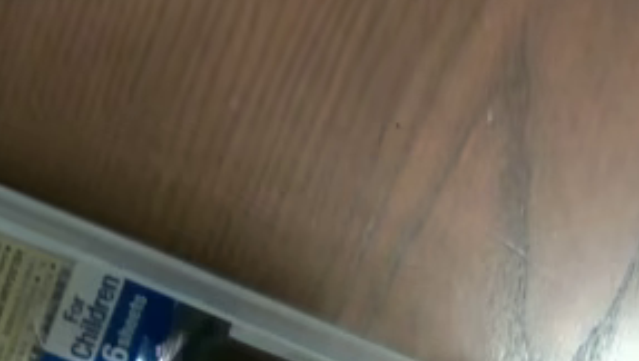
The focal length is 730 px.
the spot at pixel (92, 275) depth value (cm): 18.4
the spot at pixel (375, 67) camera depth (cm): 22.7
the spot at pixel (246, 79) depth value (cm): 22.4
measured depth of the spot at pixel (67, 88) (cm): 22.0
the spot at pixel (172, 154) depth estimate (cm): 22.1
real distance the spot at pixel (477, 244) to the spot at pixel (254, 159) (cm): 7.3
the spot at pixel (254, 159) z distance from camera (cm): 22.2
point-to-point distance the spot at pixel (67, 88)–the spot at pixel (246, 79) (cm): 5.5
